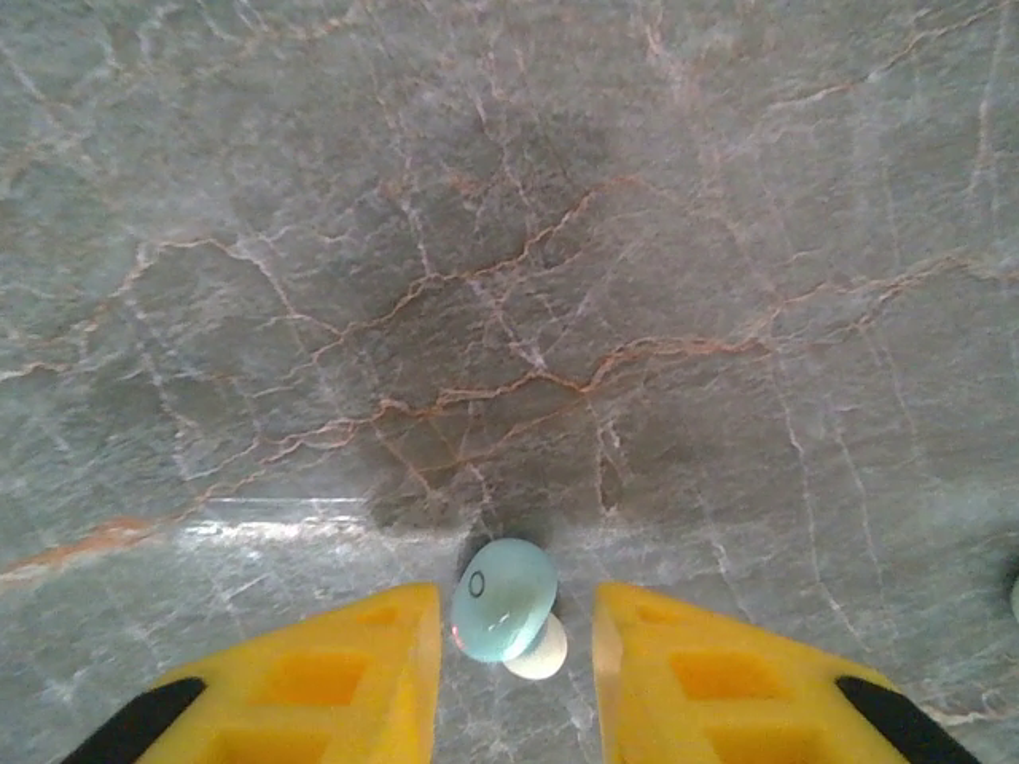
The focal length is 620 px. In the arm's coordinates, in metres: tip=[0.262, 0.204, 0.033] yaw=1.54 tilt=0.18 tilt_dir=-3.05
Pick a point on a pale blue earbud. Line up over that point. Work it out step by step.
Pale blue earbud: pixel (507, 600)
Spot straight below the gripper: (519, 581)
Error right in the picture: about -0.002 m
Error up in the picture: about -0.003 m
Picture right, in the arm's axes = (cos(yaw), sin(yaw)) = (cos(1.54), sin(1.54)) = (0.031, 1.000)
Picture up, in the arm's axes = (-sin(yaw), cos(yaw)) = (-1.000, 0.031)
Move = error right * picture right + error up * picture up = -0.002 * (0.031, 1.000) + (-0.003) * (-1.000, 0.031) = (0.003, -0.002) m
New position = tip + move = (0.262, 0.204) + (0.003, -0.002) = (0.265, 0.202) m
Length of the move = sqrt(0.003^2 + (-0.002)^2) = 0.004 m
Lined up to begin with (within 0.02 m)? 0.004 < 0.02, so yes
